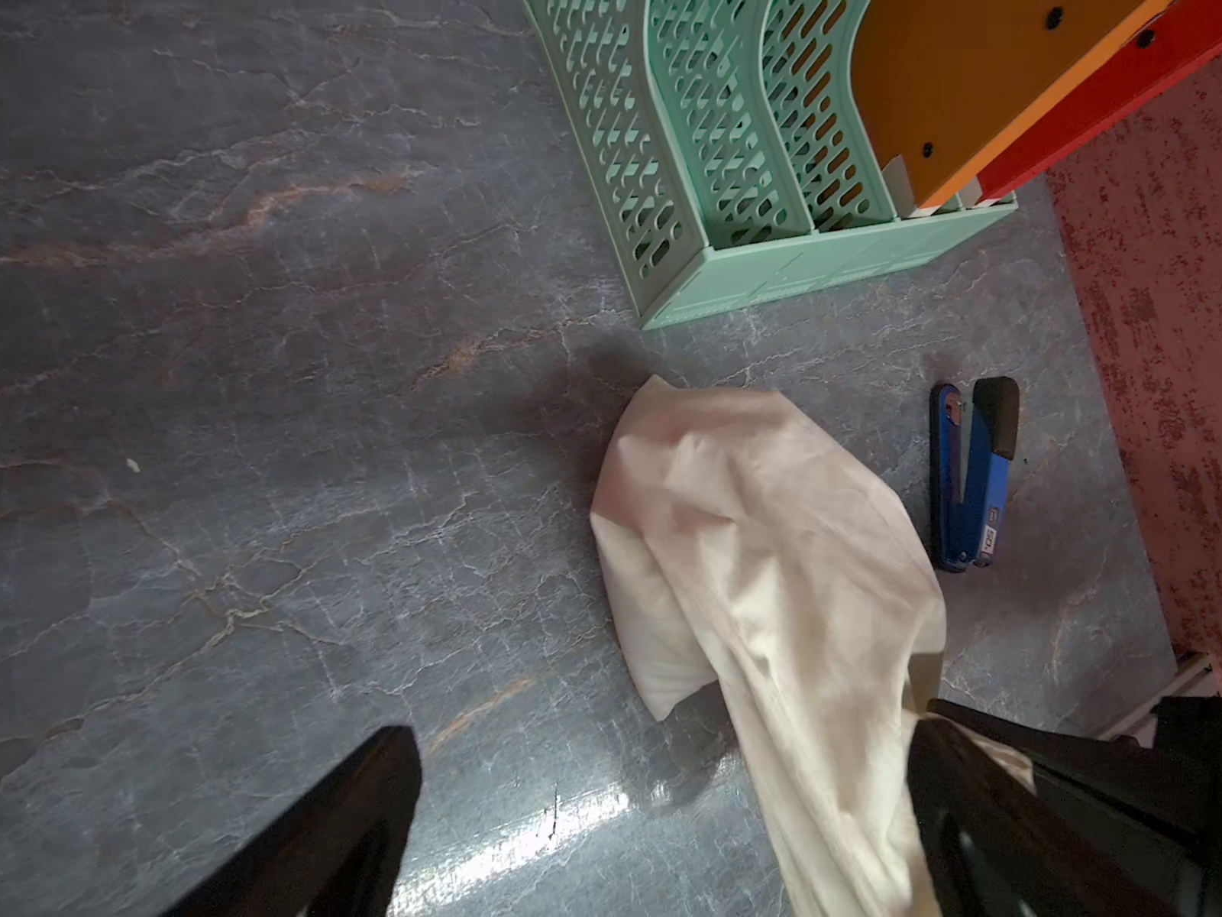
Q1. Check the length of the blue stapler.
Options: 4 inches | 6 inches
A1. 6 inches

